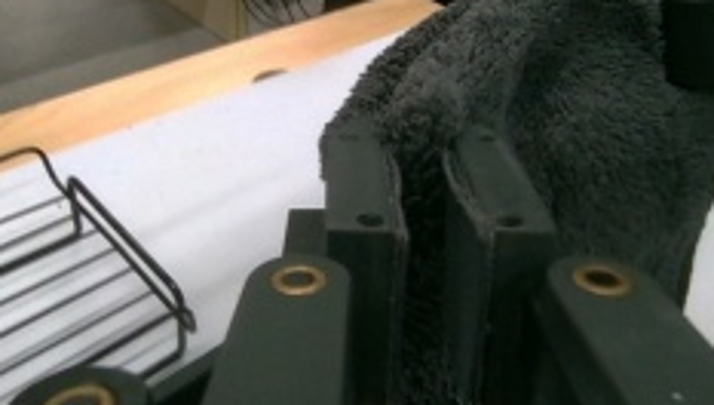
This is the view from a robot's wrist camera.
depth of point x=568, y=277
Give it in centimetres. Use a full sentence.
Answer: Relative to the camera, point x=568, y=277 sits at a depth of 7.2cm.
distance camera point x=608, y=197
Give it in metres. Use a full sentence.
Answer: Along the camera's viewing axis, point x=608, y=197 is 0.165m out.
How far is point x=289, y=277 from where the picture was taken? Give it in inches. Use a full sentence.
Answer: From the viewpoint of this photo, point x=289, y=277 is 2.8in away.
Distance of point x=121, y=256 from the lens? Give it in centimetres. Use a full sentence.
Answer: The camera sees point x=121, y=256 at a depth of 37.5cm.
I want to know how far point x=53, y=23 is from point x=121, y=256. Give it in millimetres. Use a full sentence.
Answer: The vector from point x=53, y=23 to point x=121, y=256 has a length of 1701mm.
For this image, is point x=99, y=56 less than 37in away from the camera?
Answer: No.
